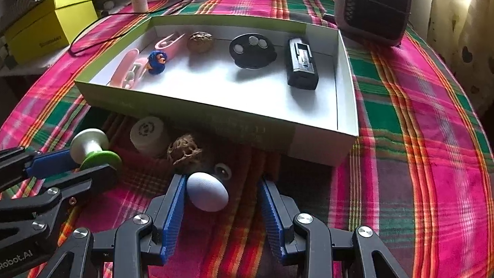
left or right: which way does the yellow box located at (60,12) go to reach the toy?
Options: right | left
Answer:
right
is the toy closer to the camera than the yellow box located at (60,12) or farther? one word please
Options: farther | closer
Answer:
closer
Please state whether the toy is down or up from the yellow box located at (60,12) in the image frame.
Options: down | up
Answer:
down
